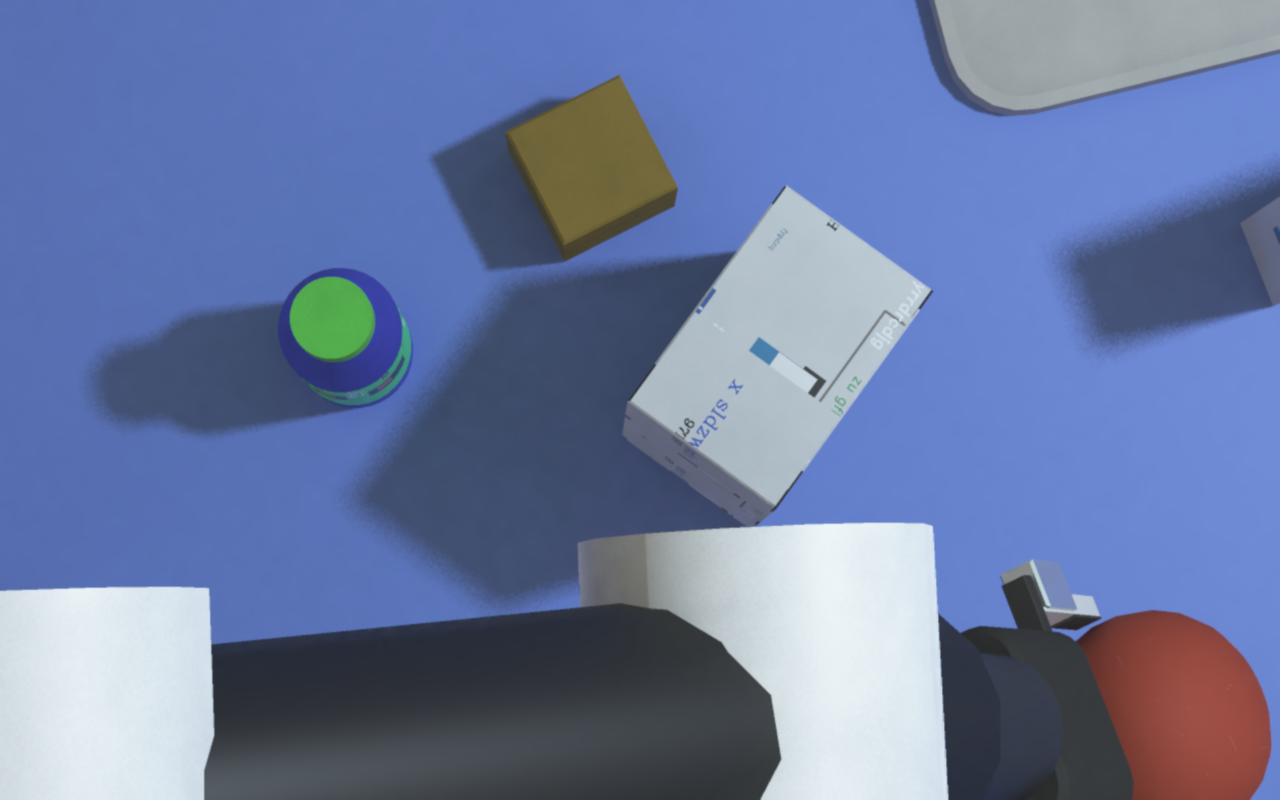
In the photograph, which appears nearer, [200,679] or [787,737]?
[200,679]

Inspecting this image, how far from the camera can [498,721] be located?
70.5cm

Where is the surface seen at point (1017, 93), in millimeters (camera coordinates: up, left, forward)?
(124, -153, 1211)

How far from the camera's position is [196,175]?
3.954 feet

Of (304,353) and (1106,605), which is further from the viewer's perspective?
(1106,605)

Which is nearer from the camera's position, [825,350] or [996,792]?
[996,792]

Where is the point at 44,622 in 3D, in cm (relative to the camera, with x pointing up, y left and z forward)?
(-4.6, 12.3, 61.6)

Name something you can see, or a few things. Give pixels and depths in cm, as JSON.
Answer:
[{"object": "box", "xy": [772, 358], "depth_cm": 104.0}]

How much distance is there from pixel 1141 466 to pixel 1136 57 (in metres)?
0.17

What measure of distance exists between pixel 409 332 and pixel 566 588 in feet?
0.39

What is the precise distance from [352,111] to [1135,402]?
1.108ft

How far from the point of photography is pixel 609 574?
2.581 ft

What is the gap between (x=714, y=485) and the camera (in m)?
1.12

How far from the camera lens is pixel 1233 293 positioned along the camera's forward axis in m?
1.21

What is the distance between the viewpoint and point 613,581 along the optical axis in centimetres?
78.5

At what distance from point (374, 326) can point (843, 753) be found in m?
0.38

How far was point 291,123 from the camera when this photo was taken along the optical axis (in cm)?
120.8

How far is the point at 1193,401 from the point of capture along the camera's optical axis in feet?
3.95
